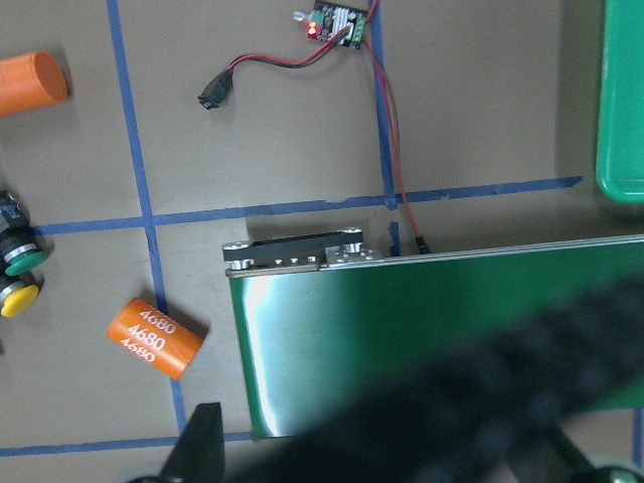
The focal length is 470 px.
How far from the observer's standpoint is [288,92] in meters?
0.434

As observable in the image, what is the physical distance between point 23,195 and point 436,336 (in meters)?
0.413

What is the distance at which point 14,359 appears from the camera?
1.588 feet

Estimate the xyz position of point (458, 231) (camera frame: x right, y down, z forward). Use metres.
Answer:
(0.129, -0.009, 0.456)

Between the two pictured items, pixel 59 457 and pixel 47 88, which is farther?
pixel 59 457

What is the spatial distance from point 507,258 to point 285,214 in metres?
0.206

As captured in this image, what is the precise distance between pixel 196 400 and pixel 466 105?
0.403 meters

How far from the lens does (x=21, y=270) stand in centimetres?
44.9

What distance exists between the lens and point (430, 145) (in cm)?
44.2

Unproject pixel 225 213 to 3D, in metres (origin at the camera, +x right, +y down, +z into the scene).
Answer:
(-0.098, -0.026, 0.455)

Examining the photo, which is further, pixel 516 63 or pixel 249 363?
pixel 516 63

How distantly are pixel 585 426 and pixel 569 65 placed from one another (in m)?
0.368

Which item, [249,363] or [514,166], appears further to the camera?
[514,166]

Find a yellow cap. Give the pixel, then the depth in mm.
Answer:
(17,297), 449 mm

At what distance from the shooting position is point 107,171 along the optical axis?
44.8cm

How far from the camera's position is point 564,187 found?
1.473 ft

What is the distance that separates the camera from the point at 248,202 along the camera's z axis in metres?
0.453

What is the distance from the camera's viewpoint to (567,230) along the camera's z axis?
1.496ft

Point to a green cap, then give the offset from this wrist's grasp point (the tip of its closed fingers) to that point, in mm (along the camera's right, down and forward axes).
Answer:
(22, 264), offset (-303, -36, 284)
